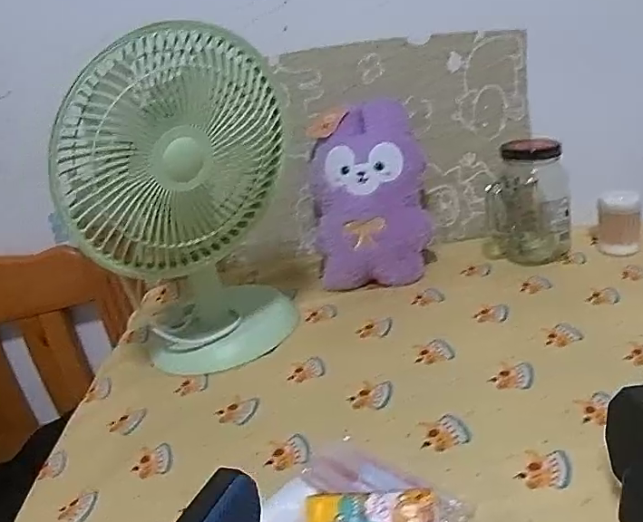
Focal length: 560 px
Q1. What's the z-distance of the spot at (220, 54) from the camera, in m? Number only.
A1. 0.448

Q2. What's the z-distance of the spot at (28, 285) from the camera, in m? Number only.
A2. 0.765

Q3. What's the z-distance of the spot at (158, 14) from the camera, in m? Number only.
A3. 0.666

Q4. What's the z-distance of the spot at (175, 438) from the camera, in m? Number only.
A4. 0.453

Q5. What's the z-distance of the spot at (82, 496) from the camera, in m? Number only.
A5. 0.398

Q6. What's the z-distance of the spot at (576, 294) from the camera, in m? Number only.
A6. 0.536

